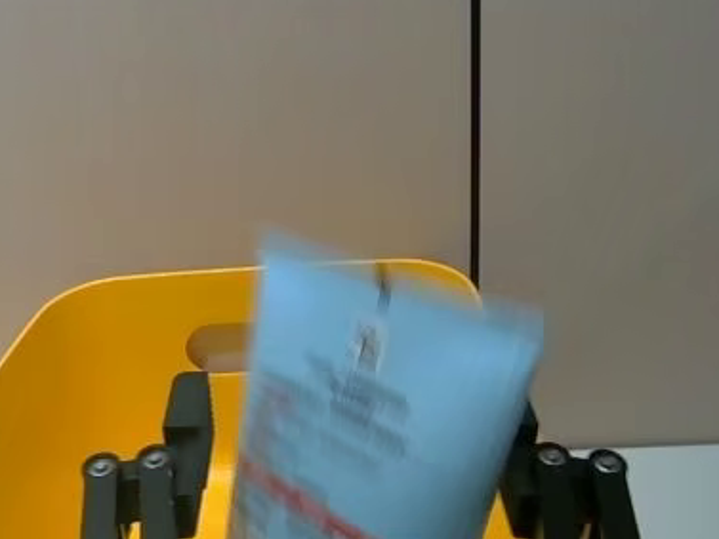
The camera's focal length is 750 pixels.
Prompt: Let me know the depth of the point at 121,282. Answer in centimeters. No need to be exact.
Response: 36 centimeters from the camera.

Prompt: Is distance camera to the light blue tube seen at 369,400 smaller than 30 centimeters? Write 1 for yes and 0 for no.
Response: 1

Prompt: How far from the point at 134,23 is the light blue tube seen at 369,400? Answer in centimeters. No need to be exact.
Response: It comes to 23 centimeters.

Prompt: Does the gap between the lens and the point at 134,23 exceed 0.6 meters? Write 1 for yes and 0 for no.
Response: 0

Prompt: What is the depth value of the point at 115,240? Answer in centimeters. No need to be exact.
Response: The camera is 36 centimeters from the point at 115,240.

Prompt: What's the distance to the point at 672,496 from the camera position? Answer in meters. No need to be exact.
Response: Roughly 0.39 meters from the viewpoint.

